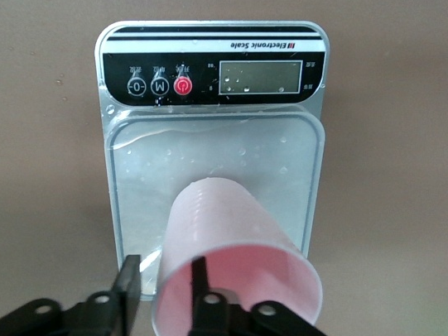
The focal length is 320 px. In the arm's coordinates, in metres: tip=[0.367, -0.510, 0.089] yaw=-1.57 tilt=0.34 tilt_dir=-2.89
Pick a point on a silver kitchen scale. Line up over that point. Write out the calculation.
Silver kitchen scale: pixel (212, 76)
Where the gripper would land: (165, 275)
Error right in the picture ≈ 0.036 m
Error up in the picture ≈ 0.085 m
Picture right, in the arm's axes = (cos(yaw), sin(yaw)) = (cos(-1.57), sin(-1.57)) = (0.001, -1.000)
Picture up, in the arm's axes = (-sin(yaw), cos(yaw)) = (1.000, 0.001)
Move = error right × picture right + error up × picture up = 0.036 × (0.001, -1.000) + 0.085 × (1.000, 0.001) = (0.085, -0.036) m
Target = tip + move = (0.367, -0.510) + (0.085, -0.036) = (0.452, -0.546) m
Distance to move = √(0.085² + (-0.036)²) = 0.092 m
Lined up to begin with (within 0.02 m)? 0.092 ≥ 0.02, so no
